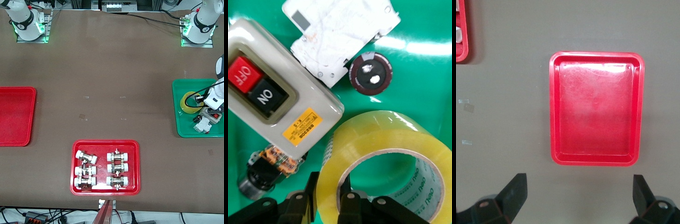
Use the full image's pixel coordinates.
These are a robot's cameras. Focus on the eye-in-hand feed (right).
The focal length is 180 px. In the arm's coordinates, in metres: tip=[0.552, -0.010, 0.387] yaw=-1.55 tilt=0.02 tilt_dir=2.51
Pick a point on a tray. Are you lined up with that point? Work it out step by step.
Tray: at (596, 109)
Where the gripper would land: (590, 115)
Offset right in the picture ≈ 0.015 m
Offset up in the picture ≈ 0.017 m
Picture right, in the arm's axes = (cos(yaw), sin(yaw)) = (cos(-1.55), sin(-1.55)) = (0.021, -1.000)
Picture up, in the arm's axes = (-sin(yaw), cos(yaw)) = (1.000, 0.021)
Move = offset right * picture right + offset up * picture up = 0.015 * (0.021, -1.000) + 0.017 * (1.000, 0.021) = (0.017, -0.015) m
Goal = tip + move = (0.552, -0.010) + (0.017, -0.015) = (0.569, -0.025) m
Length of the move = sqrt(0.017^2 + (-0.015)^2) = 0.023 m
Lined up (within 0.02 m)? 0.023 >= 0.02, so no
